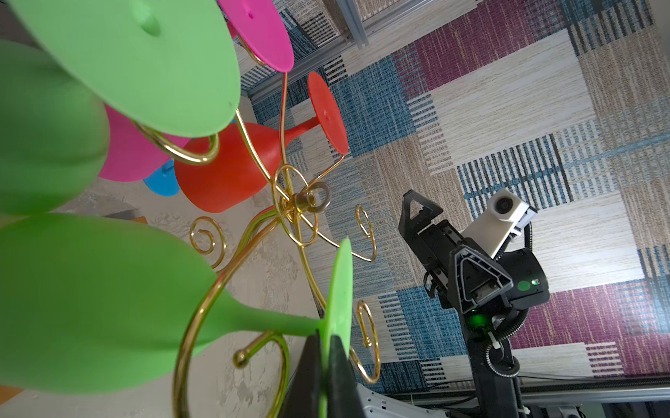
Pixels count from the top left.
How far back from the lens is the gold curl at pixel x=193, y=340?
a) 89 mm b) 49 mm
a
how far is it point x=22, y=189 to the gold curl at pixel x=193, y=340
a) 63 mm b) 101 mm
b
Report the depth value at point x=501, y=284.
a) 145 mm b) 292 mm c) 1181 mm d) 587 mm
b
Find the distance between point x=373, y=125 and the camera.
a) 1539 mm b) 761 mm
b
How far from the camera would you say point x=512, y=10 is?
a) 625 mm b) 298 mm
a
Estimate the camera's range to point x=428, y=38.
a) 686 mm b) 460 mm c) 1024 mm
a
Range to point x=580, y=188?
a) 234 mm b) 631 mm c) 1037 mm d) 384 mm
b
